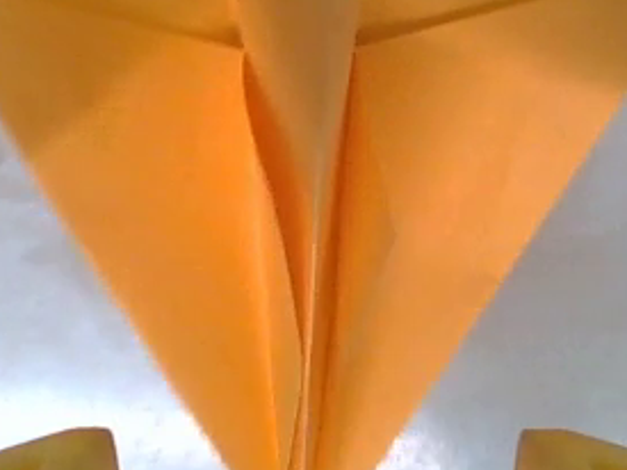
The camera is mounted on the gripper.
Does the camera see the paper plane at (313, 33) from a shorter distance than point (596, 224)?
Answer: Yes.
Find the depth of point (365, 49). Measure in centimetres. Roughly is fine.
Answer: 13 cm.
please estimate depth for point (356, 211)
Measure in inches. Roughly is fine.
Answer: 5 in.
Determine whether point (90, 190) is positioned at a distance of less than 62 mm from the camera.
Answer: No.
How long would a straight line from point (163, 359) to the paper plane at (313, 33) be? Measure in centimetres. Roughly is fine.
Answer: 6 cm.
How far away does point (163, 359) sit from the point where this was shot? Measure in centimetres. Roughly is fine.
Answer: 15 cm.
